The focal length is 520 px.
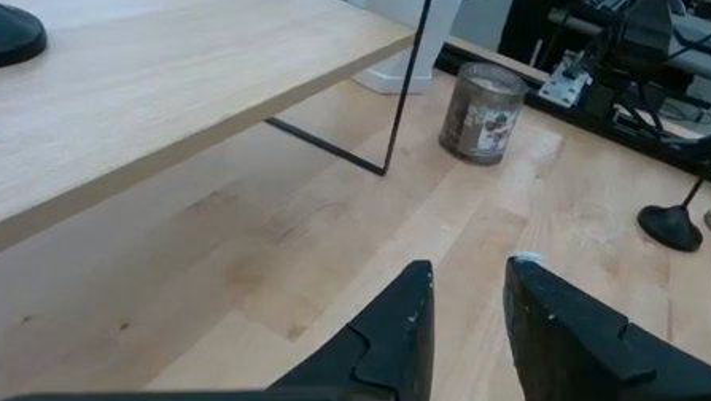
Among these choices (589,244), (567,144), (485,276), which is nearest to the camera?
(485,276)

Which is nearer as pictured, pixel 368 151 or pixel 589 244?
pixel 589 244

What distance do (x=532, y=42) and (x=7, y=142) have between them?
3.290 feet

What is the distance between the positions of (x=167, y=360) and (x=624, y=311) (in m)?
0.342

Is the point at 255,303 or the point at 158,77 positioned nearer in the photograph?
the point at 158,77

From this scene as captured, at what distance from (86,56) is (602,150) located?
59.3 centimetres

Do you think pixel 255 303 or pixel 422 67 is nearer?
pixel 255 303

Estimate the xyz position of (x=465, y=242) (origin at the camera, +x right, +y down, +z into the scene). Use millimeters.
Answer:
(96, 37, 441)

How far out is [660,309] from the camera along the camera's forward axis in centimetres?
41.4

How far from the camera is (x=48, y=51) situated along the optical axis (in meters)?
0.270

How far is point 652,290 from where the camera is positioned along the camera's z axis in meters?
0.432

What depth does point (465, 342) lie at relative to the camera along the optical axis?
0.352m

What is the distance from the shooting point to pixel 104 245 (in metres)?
0.372

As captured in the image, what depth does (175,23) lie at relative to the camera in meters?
0.332

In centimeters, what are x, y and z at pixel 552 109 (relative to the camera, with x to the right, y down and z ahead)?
(28.2, -13.1, 70.4)

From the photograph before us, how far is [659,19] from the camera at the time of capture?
1.958 feet

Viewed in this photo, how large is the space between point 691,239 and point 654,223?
1.57 inches

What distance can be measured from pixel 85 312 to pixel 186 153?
152 millimetres

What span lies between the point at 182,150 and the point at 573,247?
368 millimetres

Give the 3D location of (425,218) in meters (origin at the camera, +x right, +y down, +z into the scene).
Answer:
(0.064, 0.016, 0.459)

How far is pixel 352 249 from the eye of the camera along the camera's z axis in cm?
41.1

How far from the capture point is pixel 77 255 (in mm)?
362

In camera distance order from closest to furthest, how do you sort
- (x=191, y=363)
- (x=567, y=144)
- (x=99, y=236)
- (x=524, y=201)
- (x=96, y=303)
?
(x=191, y=363) < (x=96, y=303) < (x=99, y=236) < (x=524, y=201) < (x=567, y=144)
